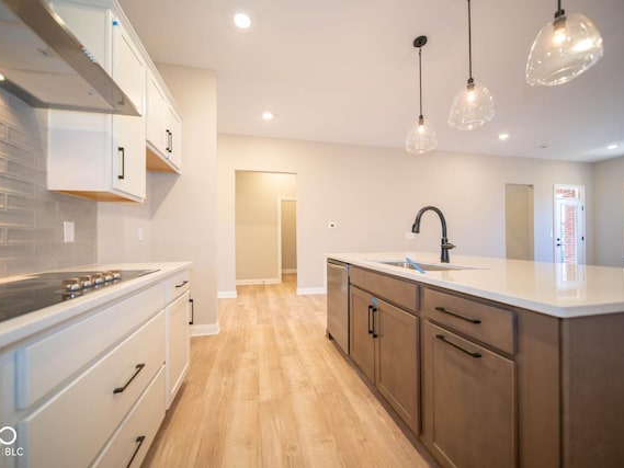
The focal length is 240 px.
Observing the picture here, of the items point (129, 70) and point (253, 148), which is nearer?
point (129, 70)

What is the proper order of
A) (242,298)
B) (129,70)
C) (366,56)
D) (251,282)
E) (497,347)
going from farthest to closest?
(251,282) > (242,298) > (366,56) > (129,70) > (497,347)

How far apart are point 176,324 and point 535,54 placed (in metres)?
2.54

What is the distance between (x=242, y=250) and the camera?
213 inches

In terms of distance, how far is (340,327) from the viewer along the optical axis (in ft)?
7.00

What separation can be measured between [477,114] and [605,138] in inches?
203

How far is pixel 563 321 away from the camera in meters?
0.65

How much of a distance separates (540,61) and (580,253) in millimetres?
7333

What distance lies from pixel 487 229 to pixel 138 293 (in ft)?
21.3

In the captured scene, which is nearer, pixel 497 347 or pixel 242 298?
pixel 497 347

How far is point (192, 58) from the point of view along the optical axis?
237 centimetres

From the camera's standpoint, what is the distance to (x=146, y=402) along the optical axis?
1.05 meters

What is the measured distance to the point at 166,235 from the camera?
241cm

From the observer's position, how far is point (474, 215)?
5507 mm

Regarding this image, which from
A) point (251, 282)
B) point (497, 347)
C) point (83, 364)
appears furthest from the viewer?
point (251, 282)

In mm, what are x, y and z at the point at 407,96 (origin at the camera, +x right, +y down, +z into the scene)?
(1218, -1768, 3173)

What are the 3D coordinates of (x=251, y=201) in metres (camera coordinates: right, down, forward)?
(-1.38, -0.74, 5.46)

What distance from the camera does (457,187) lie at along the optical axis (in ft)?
17.8

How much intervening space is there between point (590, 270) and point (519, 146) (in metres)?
5.19

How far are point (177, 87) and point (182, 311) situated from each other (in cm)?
229

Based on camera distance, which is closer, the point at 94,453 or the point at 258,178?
the point at 94,453

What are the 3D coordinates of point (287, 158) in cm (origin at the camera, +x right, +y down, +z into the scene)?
(-46, -139, 445)

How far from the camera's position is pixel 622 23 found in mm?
2104
